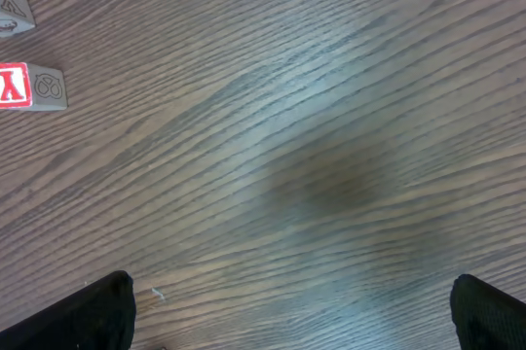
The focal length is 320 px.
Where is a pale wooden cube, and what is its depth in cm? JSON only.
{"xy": [28, 84], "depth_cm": 21.5}
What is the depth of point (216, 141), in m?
0.240
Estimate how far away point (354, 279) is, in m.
0.246
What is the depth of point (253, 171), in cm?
24.1
